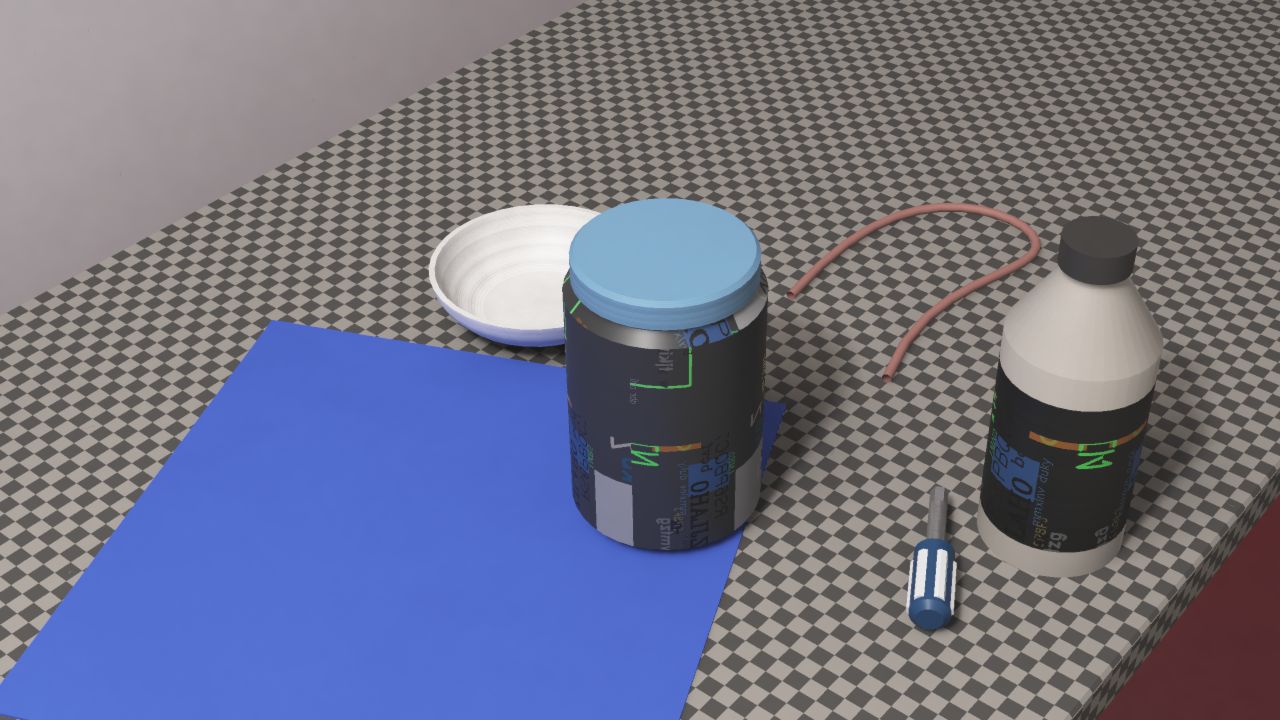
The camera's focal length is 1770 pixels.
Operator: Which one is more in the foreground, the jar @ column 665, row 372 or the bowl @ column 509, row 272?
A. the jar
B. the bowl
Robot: A
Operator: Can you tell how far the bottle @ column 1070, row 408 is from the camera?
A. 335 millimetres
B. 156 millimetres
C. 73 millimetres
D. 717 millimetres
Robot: D
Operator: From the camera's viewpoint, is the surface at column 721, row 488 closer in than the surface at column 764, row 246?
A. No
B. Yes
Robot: B
